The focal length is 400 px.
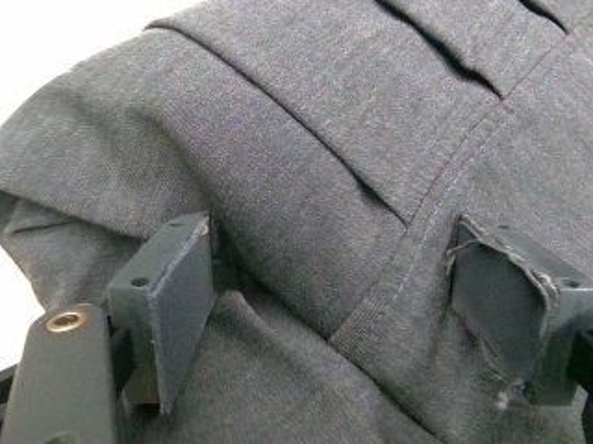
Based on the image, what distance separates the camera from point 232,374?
0.086 metres

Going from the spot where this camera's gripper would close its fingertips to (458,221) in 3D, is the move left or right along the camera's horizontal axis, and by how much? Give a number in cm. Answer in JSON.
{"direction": "right", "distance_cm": 2.9}

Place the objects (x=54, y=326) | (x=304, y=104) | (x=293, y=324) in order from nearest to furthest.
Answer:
(x=54, y=326), (x=293, y=324), (x=304, y=104)

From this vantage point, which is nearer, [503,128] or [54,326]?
[54,326]

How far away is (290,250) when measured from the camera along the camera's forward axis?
0.350 ft

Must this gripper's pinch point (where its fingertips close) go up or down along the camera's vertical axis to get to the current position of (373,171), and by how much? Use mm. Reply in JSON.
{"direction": "up", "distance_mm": 22}

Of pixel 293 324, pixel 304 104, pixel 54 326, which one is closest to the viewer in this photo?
pixel 54 326

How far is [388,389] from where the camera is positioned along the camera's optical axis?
10.8cm

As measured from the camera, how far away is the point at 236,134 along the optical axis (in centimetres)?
10.4

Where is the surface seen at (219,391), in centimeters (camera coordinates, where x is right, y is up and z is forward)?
(-1.6, -3.6, 8.5)

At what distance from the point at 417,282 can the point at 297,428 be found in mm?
45

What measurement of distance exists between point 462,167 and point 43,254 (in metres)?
0.101

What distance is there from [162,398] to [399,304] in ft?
0.211

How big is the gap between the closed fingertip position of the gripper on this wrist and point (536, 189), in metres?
0.063

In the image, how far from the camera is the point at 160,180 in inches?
3.96

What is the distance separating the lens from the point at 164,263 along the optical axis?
73 millimetres

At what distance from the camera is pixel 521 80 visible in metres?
0.131

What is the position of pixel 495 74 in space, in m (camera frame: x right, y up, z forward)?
(0.063, 0.047, 0.126)

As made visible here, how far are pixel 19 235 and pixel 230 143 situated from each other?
51 millimetres

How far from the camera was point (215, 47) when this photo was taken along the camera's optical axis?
111 millimetres

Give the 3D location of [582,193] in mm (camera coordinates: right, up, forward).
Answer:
(90, 9, 124)

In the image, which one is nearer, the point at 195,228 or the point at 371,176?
the point at 195,228

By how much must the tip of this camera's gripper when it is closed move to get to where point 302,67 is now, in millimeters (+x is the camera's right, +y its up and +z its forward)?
(-9, 52, 3)

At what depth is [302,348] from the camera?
0.288ft

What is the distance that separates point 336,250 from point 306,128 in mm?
35

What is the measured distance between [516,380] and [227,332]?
0.196 feet
